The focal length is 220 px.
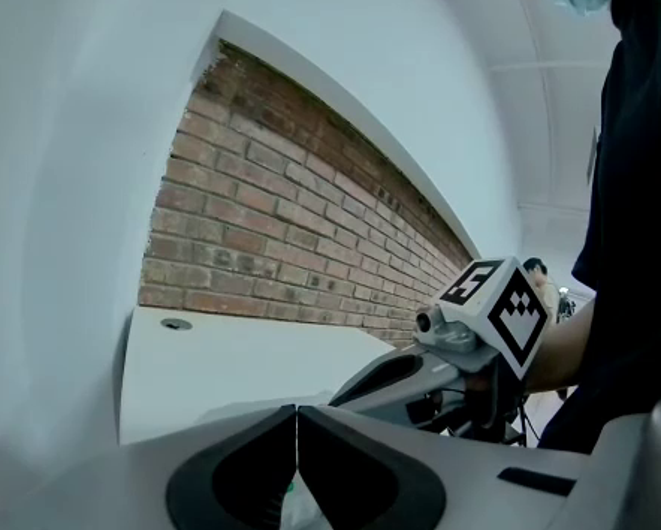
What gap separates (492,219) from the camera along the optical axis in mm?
1745

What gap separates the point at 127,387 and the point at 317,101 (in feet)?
2.80

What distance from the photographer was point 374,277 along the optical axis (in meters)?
1.01

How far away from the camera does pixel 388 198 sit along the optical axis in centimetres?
98.5

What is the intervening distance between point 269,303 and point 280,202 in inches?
11.81

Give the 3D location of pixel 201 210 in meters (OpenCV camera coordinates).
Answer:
(-0.305, -0.141, 0.494)

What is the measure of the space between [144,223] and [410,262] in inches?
45.80

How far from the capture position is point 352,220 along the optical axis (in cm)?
85.5

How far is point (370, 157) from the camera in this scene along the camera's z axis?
86.9cm

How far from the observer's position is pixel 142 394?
180 millimetres

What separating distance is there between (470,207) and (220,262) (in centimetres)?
139.8

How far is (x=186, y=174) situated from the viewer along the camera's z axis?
0.46 m

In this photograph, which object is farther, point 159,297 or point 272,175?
point 272,175

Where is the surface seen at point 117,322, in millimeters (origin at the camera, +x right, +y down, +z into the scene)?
(-344, 81, 264)

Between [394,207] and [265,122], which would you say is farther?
[394,207]

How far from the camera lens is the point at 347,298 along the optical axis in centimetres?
90.8

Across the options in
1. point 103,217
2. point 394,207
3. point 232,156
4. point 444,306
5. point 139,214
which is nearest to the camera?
point 444,306

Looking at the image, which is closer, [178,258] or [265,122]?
[178,258]

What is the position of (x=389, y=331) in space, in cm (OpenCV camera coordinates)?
(33.0, 35.7, 119.7)

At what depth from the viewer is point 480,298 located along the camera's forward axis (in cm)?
15.3

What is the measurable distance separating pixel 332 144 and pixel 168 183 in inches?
20.59

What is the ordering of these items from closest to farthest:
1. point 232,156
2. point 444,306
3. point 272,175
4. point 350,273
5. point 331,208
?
point 444,306 < point 232,156 < point 272,175 < point 331,208 < point 350,273

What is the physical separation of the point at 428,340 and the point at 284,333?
1.541ft
